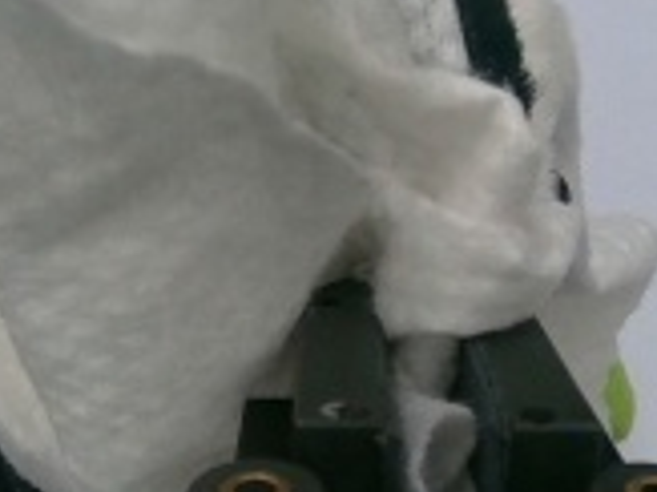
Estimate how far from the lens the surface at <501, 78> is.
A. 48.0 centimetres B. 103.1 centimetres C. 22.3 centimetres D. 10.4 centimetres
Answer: D
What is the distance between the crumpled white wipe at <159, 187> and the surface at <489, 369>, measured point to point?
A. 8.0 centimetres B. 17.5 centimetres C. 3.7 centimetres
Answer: C
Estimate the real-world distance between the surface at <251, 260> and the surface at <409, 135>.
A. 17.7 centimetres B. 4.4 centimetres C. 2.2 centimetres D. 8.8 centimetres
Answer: C
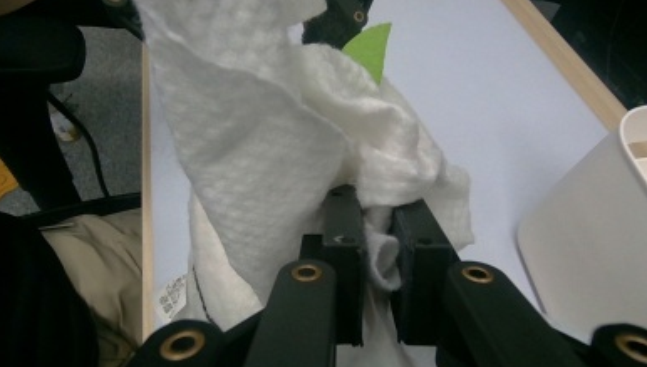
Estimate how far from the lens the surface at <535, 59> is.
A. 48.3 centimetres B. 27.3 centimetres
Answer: A
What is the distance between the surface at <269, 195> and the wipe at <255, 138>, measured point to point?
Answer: 1.5 centimetres.
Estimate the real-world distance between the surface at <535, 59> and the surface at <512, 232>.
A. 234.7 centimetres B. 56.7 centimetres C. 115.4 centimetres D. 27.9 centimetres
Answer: D
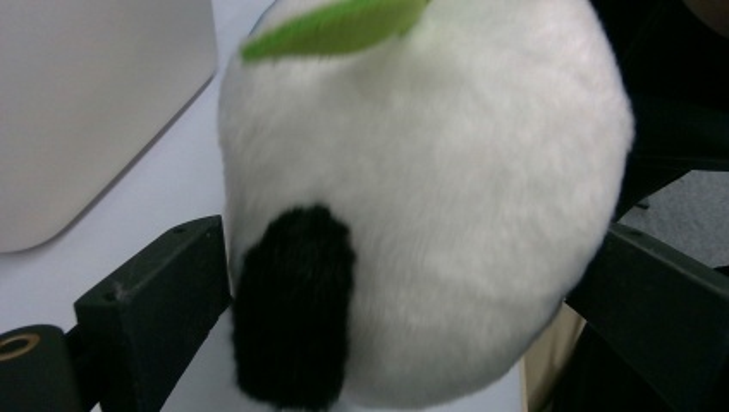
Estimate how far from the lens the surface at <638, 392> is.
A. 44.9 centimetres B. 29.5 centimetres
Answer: B
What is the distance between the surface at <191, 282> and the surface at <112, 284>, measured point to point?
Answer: 1.6 centimetres.
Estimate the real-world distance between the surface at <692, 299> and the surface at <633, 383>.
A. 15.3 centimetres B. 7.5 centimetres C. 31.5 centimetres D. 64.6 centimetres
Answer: C
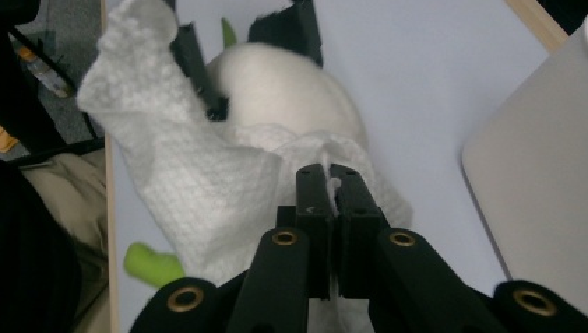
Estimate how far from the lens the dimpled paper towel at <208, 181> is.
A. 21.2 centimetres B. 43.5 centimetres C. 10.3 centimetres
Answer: C
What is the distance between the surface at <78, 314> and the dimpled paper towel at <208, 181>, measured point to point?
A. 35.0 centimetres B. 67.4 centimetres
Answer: A
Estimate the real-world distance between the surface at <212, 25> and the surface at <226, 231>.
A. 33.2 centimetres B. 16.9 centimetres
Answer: A
